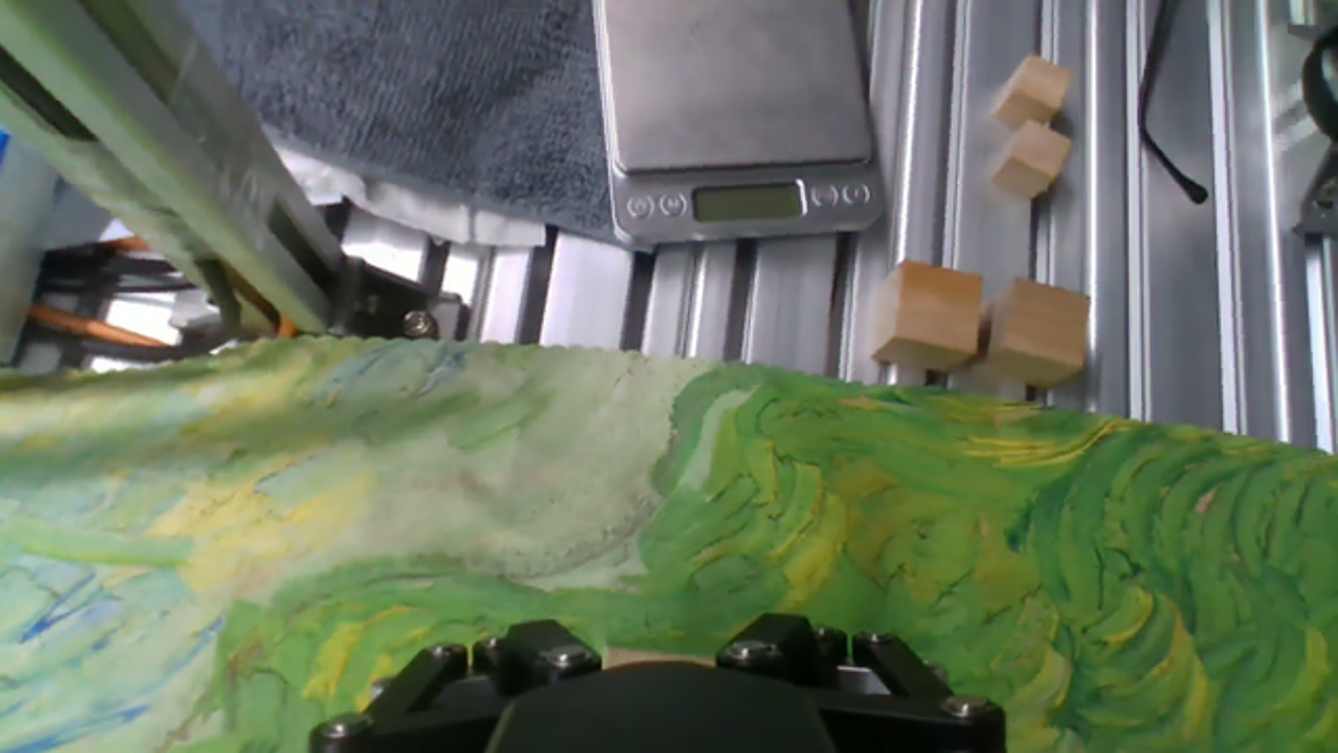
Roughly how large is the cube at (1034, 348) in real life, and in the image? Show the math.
Physical size ≈ 4.0 cm
Opposite edges: (1033, 385), (1038, 283)
Size in the image = √((1038 − 1033)² + (385 − 283)²) = 102 px
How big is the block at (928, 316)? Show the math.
Physical size ≈ 3.8 cm
Opposite edges: (875, 309), (979, 324)
Size in the image = √((979 − 875)² + (324 − 309)²) = 105 px
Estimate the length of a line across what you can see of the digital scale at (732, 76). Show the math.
Physical size ≈ 10.5 cm
Opposite edges: (604, 123), (867, 107)
Size in the image = √((867 − 604)² + (123 − 107)²) = 263 px
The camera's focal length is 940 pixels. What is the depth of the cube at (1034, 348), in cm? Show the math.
Depth = focal length × physical size / size in the image = 940 × 4.0 / 102 = 36.9 cm
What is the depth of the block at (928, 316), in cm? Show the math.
Depth = focal length × physical size / size in the image = 940 × 3.8 / 105 = 34.0 cm
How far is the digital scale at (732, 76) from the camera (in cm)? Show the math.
Depth = focal length × physical size / size in the image = 940 × 10.5 / 263 = 37.5 cm
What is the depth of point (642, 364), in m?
0.358
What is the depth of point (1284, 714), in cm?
34.9
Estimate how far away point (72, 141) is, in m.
0.188
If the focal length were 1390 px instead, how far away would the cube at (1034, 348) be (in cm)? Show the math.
Depth = focal length × physical size / size in the image = 1390 × 4.0 / 102 = 54.5 cm
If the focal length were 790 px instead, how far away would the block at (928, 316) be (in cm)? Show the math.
Depth = focal length × physical size / size in the image = 790 × 3.8 / 105 = 28.6 cm
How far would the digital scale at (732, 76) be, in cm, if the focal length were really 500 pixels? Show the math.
Depth = focal length × physical size / size in the image = 500 × 10.5 / 263 = 20.0 cm
